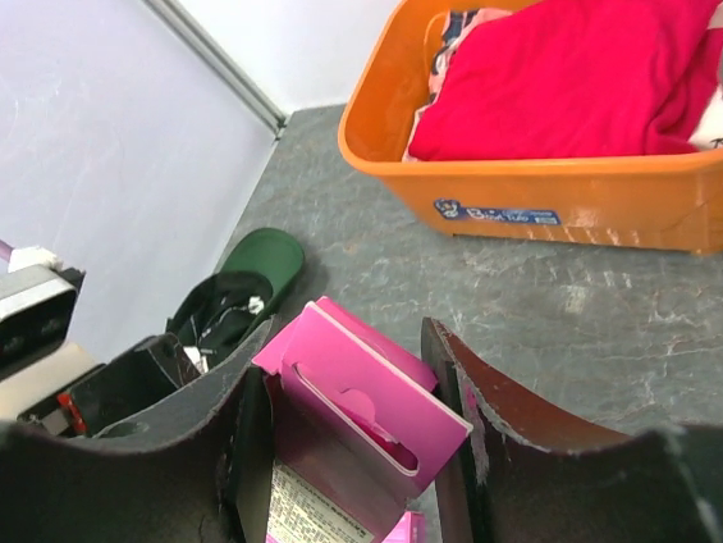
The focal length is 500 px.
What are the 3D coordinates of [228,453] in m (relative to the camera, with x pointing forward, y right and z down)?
(0.083, -0.022, 0.030)

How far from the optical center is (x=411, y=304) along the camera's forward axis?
57.3cm

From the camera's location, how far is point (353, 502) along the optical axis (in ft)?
0.411

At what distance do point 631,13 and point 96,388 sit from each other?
0.498 m

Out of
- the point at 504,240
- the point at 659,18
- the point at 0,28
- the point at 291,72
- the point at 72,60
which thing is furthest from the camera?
the point at 291,72

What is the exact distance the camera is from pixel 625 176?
33.7cm

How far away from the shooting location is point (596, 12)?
1.528 ft

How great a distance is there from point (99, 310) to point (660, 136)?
29.22 inches

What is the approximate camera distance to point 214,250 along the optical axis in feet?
2.936

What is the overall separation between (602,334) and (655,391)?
0.207ft

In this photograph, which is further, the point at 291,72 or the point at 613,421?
the point at 291,72

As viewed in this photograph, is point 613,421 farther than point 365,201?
No

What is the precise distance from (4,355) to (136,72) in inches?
26.18

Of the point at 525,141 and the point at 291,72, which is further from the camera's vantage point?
the point at 291,72

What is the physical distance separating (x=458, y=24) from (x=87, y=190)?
0.557m

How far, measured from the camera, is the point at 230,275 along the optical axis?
73.3 centimetres

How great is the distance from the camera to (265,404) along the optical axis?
4.36 inches

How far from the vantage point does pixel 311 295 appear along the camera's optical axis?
26.15 inches

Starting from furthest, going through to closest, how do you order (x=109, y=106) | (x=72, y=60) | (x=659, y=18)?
(x=109, y=106)
(x=72, y=60)
(x=659, y=18)

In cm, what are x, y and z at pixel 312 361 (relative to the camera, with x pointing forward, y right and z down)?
(11.8, -1.1, 2.1)

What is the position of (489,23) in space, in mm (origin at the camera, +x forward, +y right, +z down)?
(539, 140, -271)

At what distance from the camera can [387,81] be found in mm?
560

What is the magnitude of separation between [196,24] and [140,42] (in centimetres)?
9.6
